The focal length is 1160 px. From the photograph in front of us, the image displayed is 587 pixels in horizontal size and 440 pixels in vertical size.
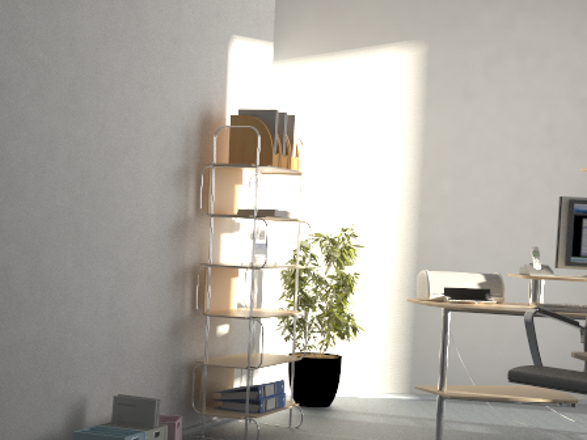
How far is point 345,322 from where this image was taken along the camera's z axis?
7.20 m

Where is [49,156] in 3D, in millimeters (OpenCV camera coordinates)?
(-984, -253, 4720)

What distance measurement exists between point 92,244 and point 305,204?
8.97 ft

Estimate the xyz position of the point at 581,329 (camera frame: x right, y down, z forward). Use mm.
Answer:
(1262, 480, 5078)

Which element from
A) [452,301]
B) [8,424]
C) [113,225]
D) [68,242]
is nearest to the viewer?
[8,424]

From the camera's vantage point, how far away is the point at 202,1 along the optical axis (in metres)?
5.94

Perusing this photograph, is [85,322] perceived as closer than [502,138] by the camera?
Yes

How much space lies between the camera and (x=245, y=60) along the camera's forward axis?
253 inches

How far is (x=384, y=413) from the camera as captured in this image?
272 inches

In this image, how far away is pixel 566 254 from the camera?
6090mm

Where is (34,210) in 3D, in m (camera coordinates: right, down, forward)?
(-1.03, -0.04, 4.64)

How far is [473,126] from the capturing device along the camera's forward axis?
7688mm

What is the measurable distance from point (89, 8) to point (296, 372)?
9.35 ft

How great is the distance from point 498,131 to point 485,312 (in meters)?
2.16

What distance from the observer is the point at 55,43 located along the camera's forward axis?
4749mm

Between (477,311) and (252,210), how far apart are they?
4.17 feet

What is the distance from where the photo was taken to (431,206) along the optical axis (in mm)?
7661

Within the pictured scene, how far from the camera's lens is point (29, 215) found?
181 inches

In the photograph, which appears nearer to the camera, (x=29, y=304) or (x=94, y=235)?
(x=29, y=304)

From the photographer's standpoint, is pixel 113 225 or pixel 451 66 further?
pixel 451 66

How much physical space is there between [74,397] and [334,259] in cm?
243

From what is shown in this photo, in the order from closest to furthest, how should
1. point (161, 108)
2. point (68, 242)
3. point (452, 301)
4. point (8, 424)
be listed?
1. point (8, 424)
2. point (68, 242)
3. point (161, 108)
4. point (452, 301)

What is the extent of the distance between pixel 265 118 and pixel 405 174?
6.23ft
